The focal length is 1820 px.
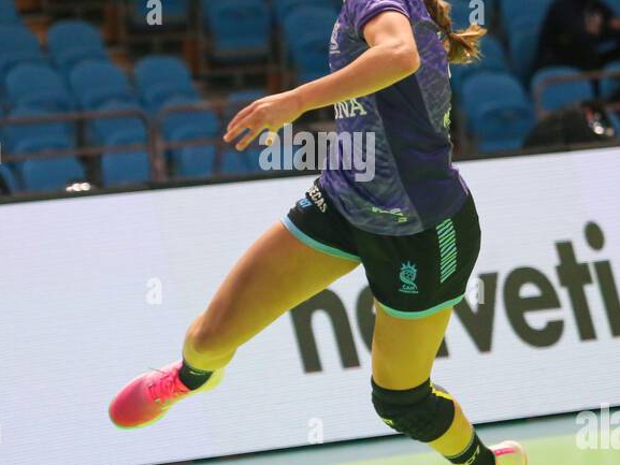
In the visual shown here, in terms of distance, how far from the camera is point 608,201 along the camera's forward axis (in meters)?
10.0

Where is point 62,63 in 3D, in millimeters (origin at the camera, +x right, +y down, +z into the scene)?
(-1853, -1265, 13653)

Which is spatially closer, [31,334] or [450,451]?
[450,451]

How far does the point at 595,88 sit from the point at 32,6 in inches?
190

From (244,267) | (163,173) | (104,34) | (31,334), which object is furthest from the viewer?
(104,34)

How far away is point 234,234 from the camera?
9.36 metres

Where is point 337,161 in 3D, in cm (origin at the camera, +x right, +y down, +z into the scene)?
(9, -22, 570)

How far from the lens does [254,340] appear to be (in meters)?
9.18

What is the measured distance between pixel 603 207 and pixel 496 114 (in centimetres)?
361

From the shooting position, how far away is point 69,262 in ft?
29.5

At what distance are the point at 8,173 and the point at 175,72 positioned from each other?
5.42 feet

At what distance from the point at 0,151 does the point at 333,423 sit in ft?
13.3

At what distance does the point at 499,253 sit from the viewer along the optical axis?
9.69m

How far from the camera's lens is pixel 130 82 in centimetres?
1371

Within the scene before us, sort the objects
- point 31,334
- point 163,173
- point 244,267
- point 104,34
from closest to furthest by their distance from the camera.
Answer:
point 244,267, point 31,334, point 163,173, point 104,34

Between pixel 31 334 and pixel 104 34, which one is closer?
pixel 31 334

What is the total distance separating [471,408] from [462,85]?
4.89 m

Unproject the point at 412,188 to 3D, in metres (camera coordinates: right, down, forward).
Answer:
(0.31, -0.14, 5.61)

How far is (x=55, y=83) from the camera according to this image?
1314cm

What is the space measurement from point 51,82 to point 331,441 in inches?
189

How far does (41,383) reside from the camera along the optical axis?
8.76m

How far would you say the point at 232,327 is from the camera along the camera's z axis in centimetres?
572
